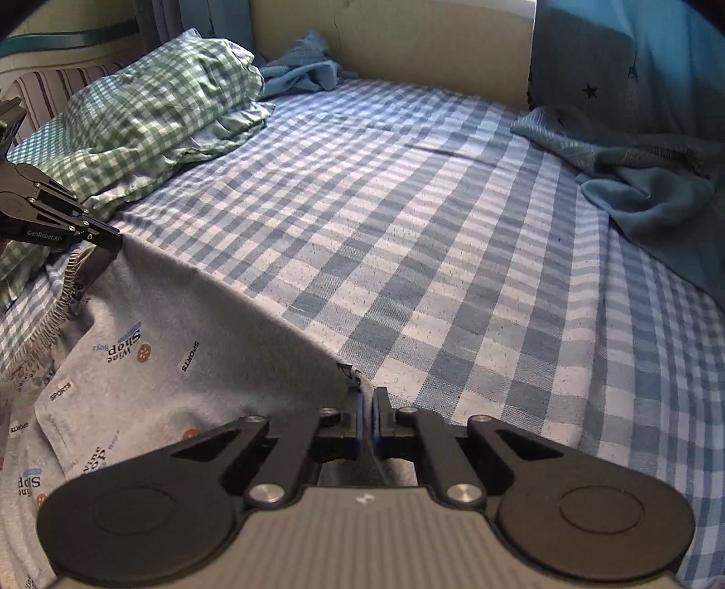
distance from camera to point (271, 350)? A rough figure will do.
18 cm

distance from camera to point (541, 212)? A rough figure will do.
36 cm

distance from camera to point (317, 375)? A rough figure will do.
17 cm

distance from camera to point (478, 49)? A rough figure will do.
56 cm

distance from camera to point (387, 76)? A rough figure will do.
70 cm

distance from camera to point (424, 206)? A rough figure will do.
36 cm

